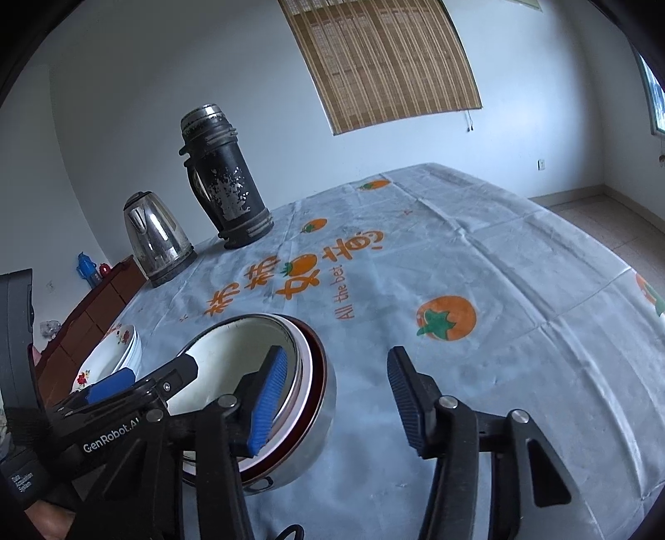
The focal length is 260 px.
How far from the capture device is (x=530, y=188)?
167.1cm

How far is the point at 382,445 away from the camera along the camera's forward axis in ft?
0.444

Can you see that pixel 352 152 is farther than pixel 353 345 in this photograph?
Yes

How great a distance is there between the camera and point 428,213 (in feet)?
1.240

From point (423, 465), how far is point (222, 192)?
21.53 inches

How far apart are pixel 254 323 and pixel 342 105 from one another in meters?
1.785

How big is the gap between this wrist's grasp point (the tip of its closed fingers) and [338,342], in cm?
9.4

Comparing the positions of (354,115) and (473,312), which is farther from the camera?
(354,115)

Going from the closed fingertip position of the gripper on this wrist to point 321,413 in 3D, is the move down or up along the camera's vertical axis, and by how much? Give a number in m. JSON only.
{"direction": "down", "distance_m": 0.023}

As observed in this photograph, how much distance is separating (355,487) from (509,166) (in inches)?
92.34

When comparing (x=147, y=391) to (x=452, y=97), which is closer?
(x=147, y=391)

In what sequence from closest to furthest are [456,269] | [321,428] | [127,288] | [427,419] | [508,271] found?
[427,419]
[321,428]
[508,271]
[456,269]
[127,288]

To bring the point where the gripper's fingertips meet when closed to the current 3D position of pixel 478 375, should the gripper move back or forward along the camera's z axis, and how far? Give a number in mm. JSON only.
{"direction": "forward", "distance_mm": 21}

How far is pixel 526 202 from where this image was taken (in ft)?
1.018

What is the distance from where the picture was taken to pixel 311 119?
1454 mm

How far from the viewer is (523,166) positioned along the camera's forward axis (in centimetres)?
157.3

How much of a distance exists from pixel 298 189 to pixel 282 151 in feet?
1.008

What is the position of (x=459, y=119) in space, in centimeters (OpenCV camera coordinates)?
(92.1, -123.1, 142.4)

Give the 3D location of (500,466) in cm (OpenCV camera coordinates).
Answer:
(5.1, 5.5, 5.1)

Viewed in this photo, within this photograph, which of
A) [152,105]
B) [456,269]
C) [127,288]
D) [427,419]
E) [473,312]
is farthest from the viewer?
[127,288]

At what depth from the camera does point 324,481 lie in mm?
125

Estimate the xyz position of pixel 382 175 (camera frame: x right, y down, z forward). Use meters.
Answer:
(0.134, -0.310, 0.665)

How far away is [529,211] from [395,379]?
0.357 m

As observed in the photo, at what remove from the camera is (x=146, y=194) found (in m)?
0.498

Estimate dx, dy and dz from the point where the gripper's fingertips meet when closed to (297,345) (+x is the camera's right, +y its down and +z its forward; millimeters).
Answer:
(-22, -4, 8)

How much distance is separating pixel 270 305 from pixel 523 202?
41.5 cm

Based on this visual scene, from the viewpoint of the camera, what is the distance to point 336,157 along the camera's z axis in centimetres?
161.6
